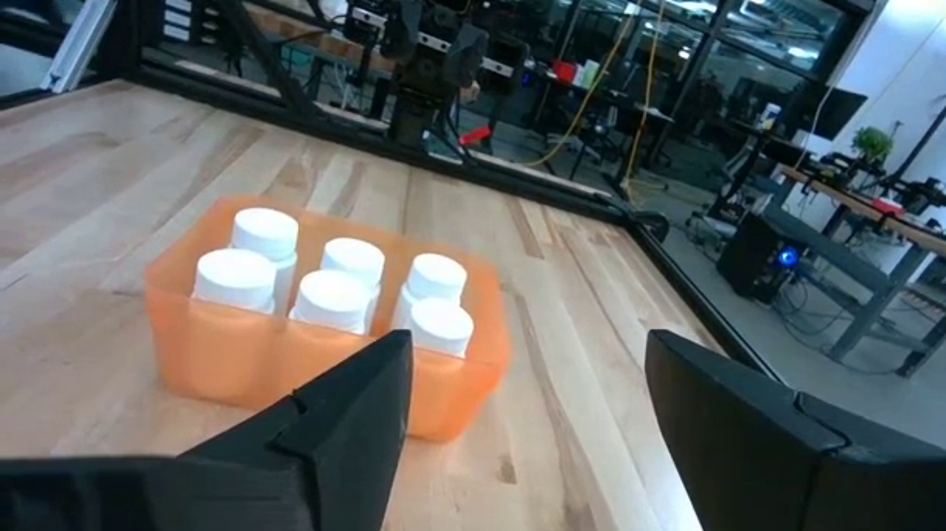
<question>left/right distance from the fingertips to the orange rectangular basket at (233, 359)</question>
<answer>14 cm left.</answer>
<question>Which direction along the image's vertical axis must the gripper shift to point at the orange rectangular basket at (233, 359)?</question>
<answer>Down.</answer>
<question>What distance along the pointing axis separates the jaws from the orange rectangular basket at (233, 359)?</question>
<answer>12 cm.</answer>
